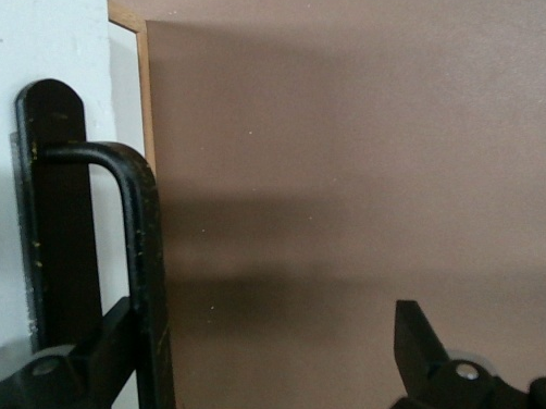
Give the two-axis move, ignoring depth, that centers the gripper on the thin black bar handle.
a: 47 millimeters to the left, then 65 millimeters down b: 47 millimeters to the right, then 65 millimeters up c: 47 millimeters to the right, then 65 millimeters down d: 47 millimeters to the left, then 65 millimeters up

d

